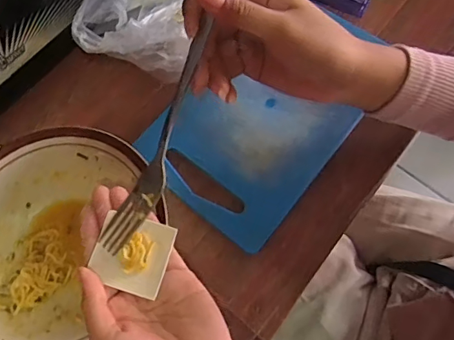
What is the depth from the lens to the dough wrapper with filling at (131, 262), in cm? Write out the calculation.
Opposite edges: (151, 218), (127, 294)
Physical size across the view ~ 5.1 cm
Size in pixels = sqrt((151 - 127)**2 + (294 - 218)**2) = 80 px
Focal length ~ 460 px
Depth = focal length * physical size / size in pixels = 460 * 5.1 / 80 = 29.3 cm
